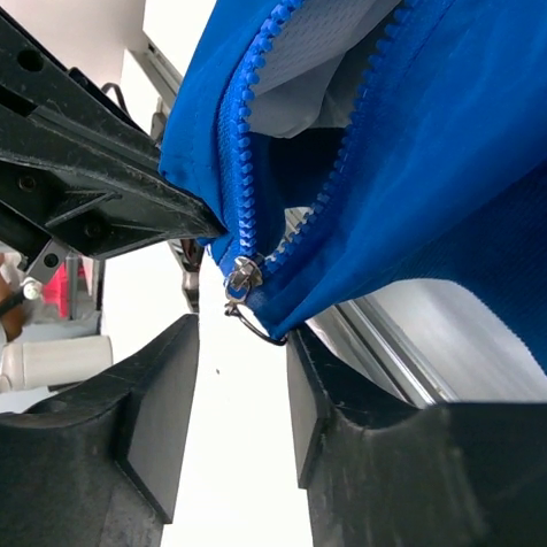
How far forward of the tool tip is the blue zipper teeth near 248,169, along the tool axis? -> 1.8 centimetres
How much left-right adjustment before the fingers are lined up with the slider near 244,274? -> right by 0.2 centimetres
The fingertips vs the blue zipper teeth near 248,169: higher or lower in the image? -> lower
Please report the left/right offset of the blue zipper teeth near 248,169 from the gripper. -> right by 0.3 centimetres
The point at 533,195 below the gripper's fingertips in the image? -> no
